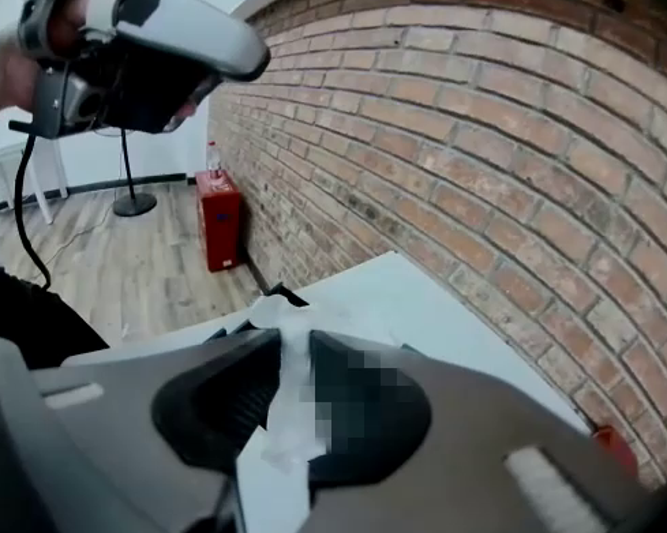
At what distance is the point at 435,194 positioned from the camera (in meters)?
0.381

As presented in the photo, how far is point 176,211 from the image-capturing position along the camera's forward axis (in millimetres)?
1349

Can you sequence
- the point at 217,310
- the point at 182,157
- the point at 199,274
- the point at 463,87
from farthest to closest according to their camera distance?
the point at 182,157, the point at 199,274, the point at 217,310, the point at 463,87

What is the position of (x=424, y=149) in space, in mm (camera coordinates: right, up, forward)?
(192, 227, 363)

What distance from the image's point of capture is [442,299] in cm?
40.2

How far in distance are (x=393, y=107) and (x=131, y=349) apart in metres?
0.615

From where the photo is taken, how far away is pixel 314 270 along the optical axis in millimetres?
747

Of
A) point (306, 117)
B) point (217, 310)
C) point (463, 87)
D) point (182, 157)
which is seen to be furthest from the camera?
point (182, 157)

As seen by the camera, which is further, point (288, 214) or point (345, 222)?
point (288, 214)

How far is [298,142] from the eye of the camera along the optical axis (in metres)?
0.621

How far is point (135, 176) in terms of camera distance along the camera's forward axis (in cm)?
134.7

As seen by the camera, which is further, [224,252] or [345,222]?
[224,252]

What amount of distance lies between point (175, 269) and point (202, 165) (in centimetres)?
139.4

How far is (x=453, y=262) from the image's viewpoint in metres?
0.398

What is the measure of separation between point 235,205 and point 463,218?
970 mm

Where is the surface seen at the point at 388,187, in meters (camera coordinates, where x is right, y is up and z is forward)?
(0.130, 0.178, 0.451)

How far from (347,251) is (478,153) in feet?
1.317

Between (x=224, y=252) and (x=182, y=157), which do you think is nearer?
(x=224, y=252)

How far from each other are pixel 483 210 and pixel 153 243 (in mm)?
1652

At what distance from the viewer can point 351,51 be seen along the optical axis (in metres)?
0.366

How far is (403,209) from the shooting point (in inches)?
17.43

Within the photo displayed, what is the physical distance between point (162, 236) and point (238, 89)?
112.1 cm

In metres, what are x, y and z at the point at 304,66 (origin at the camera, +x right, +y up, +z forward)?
(-0.068, 0.655, 0.481)
